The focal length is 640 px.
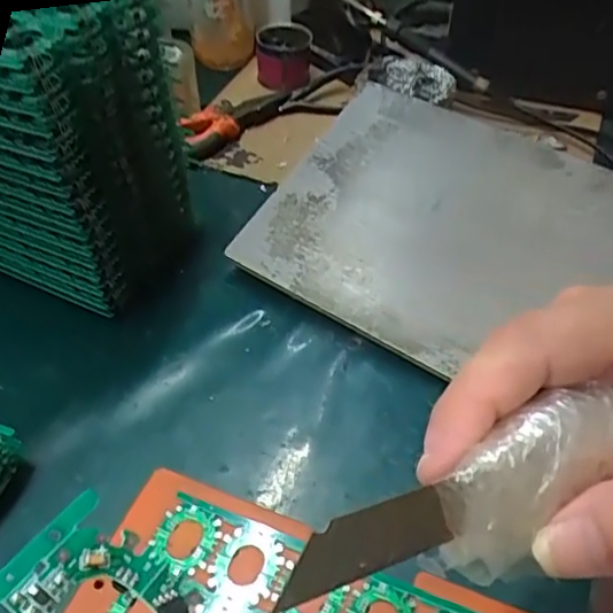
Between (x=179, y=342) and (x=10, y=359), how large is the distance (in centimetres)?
10.8

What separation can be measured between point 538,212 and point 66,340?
33.3 centimetres

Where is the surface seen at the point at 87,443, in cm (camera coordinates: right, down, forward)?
(-12.8, 8.0, 37.3)

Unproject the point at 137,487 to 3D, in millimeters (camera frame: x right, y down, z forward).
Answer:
(-96, 103, 362)

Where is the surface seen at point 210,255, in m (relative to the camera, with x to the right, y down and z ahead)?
(-0.073, -0.039, 0.484)

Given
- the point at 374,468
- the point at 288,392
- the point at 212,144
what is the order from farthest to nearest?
the point at 212,144 > the point at 288,392 > the point at 374,468

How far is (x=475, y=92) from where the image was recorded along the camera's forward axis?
0.60 metres

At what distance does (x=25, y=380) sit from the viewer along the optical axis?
1.318 feet

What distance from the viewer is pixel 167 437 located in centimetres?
37.4

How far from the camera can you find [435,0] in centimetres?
61.8

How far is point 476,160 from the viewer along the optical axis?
0.45 metres

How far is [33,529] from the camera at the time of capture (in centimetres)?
34.2

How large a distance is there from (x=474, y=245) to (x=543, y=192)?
6.1cm

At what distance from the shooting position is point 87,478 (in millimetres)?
361

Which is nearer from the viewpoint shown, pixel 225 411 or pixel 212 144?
pixel 225 411

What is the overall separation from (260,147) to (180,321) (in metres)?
0.21

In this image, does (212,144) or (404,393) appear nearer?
(404,393)

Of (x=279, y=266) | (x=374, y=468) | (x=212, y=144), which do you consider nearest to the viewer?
(x=374, y=468)

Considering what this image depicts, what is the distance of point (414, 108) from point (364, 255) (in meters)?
0.14

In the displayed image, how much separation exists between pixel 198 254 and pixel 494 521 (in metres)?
0.37

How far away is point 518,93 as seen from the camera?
60.8cm

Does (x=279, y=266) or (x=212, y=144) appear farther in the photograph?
(x=212, y=144)

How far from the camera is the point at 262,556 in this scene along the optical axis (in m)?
0.31
